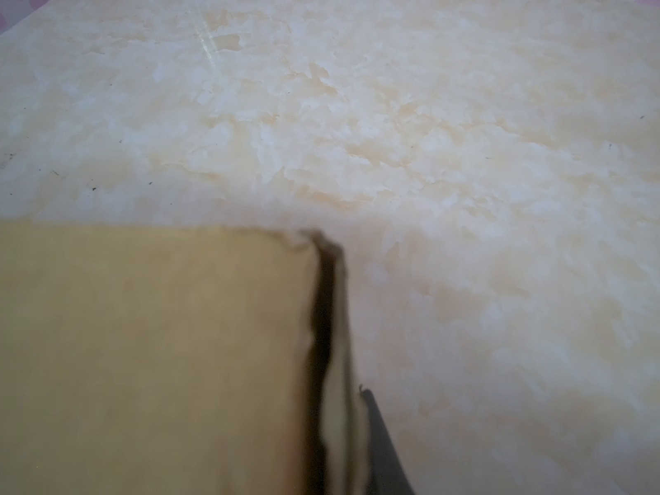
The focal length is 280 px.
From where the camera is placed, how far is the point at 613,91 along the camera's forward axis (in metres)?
0.24

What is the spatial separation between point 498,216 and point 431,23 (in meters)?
0.23

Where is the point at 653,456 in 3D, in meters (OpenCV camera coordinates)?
(0.172, 0.103, 0.138)

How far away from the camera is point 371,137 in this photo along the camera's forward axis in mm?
240

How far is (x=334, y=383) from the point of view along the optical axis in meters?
0.17

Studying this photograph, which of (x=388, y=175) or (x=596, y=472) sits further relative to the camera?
(x=388, y=175)

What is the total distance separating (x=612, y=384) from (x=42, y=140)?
0.47 m

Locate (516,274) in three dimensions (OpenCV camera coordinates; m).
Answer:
(0.127, 0.017, 0.182)

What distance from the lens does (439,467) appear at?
14.5 centimetres

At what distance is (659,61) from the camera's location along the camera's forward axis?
0.823 ft

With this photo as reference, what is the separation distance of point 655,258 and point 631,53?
21.4cm

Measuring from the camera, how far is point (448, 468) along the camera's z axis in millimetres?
145

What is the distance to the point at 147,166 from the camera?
0.25 metres

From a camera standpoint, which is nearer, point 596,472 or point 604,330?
point 596,472

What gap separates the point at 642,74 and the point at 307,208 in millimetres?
335

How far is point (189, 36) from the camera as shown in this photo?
0.32m

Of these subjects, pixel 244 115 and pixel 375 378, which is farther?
pixel 244 115
